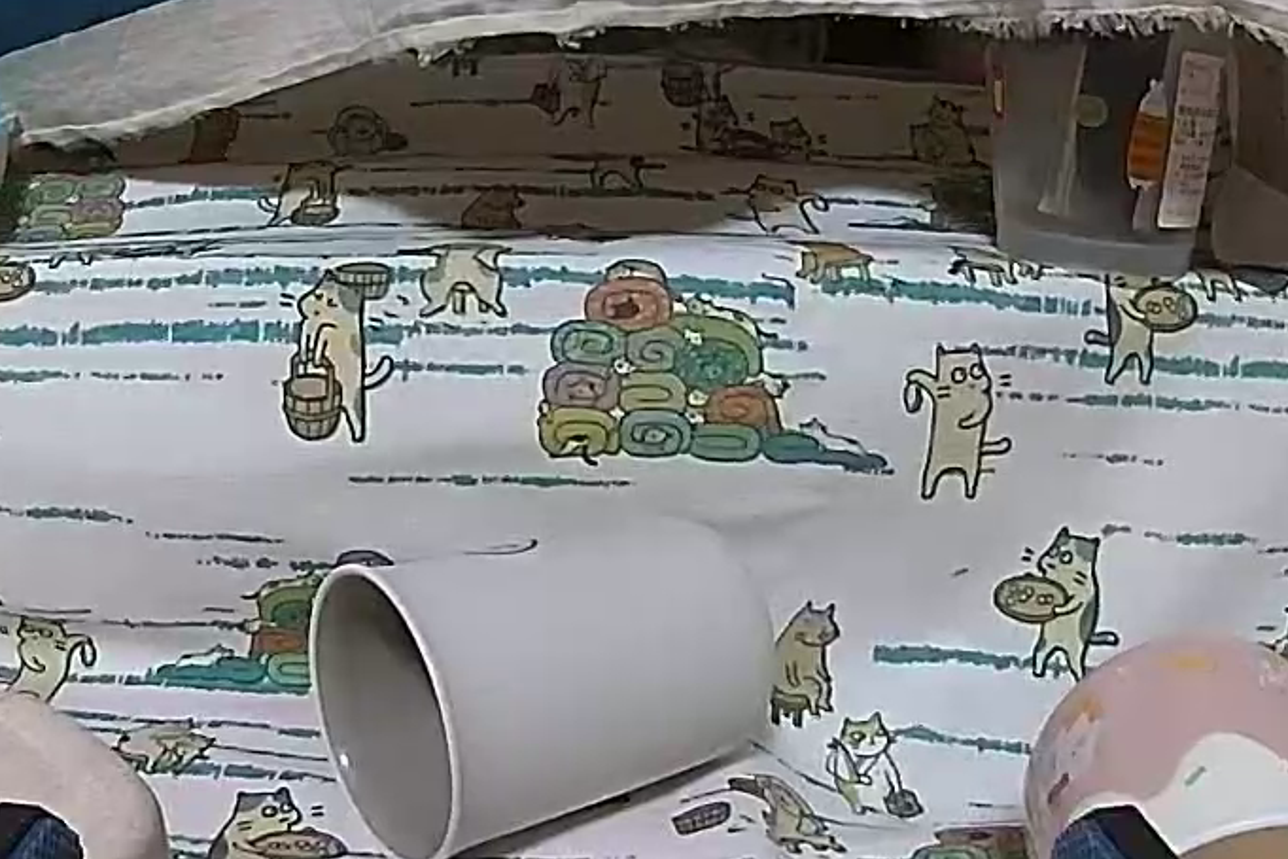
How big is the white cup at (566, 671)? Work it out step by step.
True span: about 13.1 cm
Edge pixels: (325, 730), (768, 623)
Span in pixels = sqrt((768 - 325)^2 + (730 - 623)^2) = 456 px
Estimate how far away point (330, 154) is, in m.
0.487
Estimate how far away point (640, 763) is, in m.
0.303
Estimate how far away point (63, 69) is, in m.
0.404
